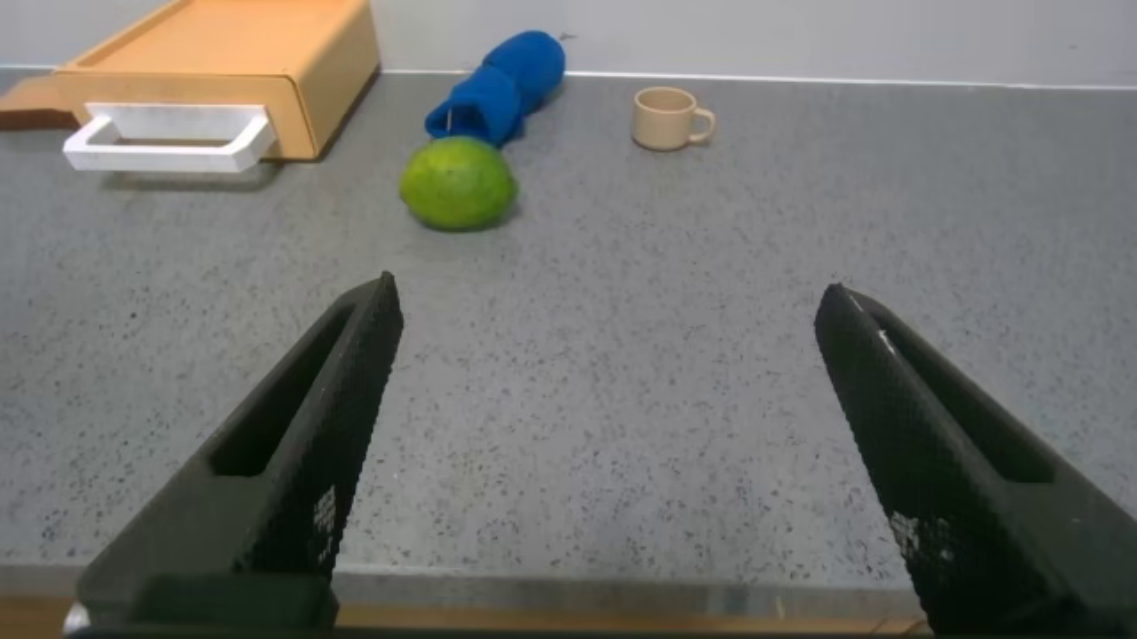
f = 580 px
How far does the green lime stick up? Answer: Approx. 5.9 cm.
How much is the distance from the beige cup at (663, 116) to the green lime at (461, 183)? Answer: Approx. 20.5 cm.
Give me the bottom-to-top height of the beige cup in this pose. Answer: Approx. 3.8 cm.
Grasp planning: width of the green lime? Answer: Approx. 8.2 cm.
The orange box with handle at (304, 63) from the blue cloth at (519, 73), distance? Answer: Approx. 18.7 cm.
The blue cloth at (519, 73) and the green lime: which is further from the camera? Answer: The blue cloth.
